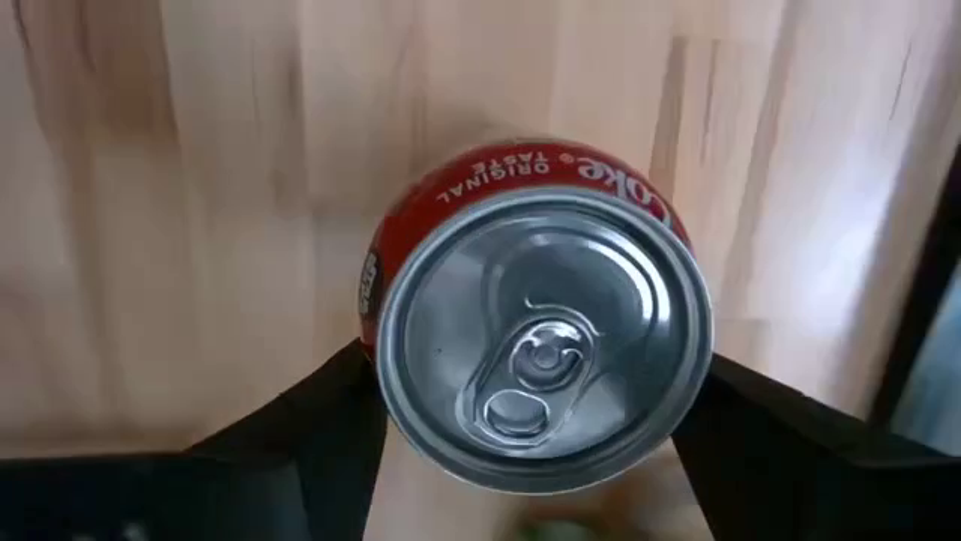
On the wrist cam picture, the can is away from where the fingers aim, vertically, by 0.02 m up.
